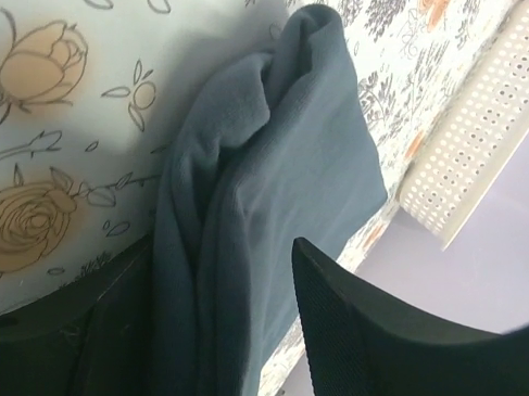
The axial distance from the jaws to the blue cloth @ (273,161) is 0.5 in.
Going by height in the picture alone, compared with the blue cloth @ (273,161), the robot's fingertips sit lower.
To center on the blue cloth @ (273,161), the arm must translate right.
